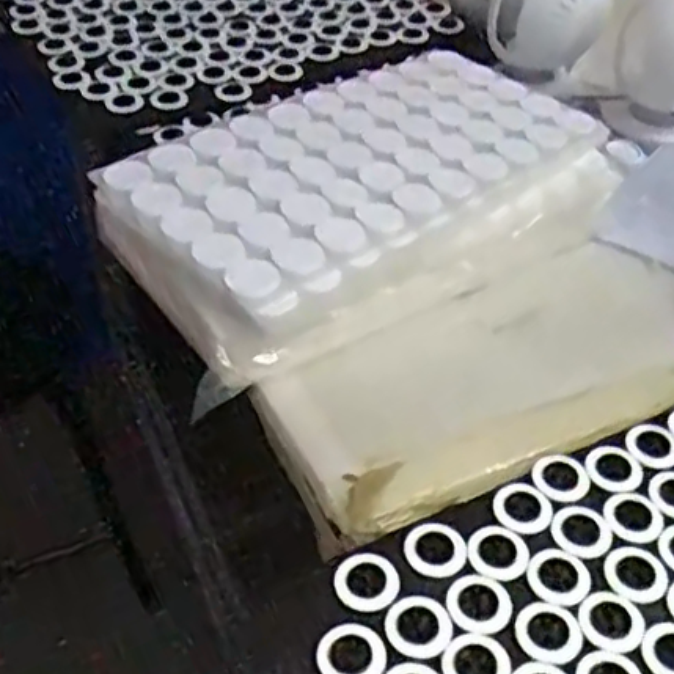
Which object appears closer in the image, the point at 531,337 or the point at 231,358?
the point at 231,358

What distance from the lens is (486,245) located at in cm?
56.9

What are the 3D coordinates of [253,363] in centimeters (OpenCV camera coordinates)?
(-4.5, 1.4, 49.1)

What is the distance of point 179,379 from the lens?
1.600 feet

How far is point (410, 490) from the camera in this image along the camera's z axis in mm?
447

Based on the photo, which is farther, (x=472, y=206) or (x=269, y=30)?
(x=269, y=30)

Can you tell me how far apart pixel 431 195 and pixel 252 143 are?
0.120 meters

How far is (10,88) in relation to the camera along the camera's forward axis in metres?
0.707

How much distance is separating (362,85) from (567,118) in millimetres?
144

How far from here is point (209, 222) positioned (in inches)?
19.98

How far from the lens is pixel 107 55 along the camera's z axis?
0.732 meters

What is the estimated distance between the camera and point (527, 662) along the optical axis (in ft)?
1.244

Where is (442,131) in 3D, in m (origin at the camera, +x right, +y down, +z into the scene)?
(0.069, -0.135, 0.593)

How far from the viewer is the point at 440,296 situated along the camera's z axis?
561mm

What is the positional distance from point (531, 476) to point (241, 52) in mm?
450

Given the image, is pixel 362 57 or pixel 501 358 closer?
pixel 501 358

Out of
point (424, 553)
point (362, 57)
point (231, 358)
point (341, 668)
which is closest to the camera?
point (341, 668)

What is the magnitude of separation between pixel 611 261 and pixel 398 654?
1.102 ft

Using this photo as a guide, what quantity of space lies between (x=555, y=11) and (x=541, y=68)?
59mm

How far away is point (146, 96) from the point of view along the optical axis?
27.37 inches

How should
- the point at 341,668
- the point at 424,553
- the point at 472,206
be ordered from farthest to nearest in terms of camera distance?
the point at 472,206
the point at 424,553
the point at 341,668

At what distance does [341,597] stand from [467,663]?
0.198ft

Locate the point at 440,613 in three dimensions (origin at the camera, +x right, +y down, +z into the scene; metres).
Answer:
(0.045, 0.121, 0.396)
